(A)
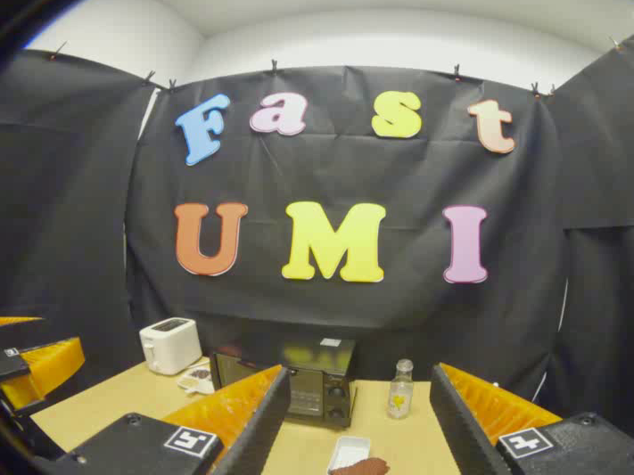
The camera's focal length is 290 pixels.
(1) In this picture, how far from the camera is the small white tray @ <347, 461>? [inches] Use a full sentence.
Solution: From where the picture was taken, the small white tray @ <347, 461> is about 16.1 in away.
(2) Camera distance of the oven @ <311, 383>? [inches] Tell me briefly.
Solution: The depth of the oven @ <311, 383> is 21.9 in.
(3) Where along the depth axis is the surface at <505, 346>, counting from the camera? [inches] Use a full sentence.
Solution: The distance from the camera to the surface at <505, 346> is 32.4 in.
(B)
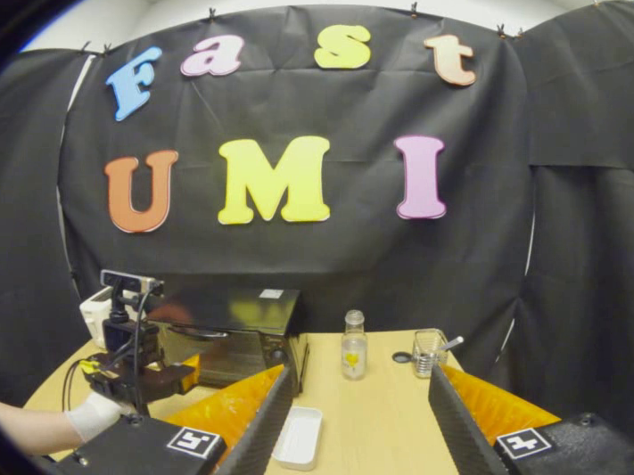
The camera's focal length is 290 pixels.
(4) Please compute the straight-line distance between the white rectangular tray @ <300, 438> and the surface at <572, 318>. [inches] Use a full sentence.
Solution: The straight-line distance between the white rectangular tray @ <300, 438> and the surface at <572, 318> is 34.8 in.
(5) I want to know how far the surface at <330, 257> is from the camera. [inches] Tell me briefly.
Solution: The surface at <330, 257> is at a depth of 34.1 in.
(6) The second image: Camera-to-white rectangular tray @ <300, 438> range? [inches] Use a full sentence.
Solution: From the look of it, the white rectangular tray @ <300, 438> is 15.5 in from the camera.
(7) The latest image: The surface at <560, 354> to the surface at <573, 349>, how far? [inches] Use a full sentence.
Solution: The surface at <573, 349> lies at a distance from the surface at <560, 354> of about 2.7 in.
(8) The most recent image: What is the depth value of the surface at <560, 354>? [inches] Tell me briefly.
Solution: The surface at <560, 354> is at a depth of 24.2 in.
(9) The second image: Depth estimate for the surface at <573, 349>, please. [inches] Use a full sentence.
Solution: In camera coordinates, the surface at <573, 349> has a depth of 22.0 in.
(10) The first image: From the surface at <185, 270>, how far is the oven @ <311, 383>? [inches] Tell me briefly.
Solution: The surface at <185, 270> and the oven @ <311, 383> are 29.0 in apart.
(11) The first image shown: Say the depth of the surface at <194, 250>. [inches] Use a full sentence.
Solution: Along the camera's viewing axis, the surface at <194, 250> is 41.1 in out.
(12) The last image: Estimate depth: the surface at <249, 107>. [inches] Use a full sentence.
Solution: The estimated depth of the surface at <249, 107> from the camera is 31.9 in.
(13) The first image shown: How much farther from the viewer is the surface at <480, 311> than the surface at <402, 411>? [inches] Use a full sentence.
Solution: Relative to the camera, the surface at <480, 311> is deeper than the surface at <402, 411> by 11.4 in.
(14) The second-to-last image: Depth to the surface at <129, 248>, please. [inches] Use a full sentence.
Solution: The camera sees the surface at <129, 248> at a depth of 43.5 in.
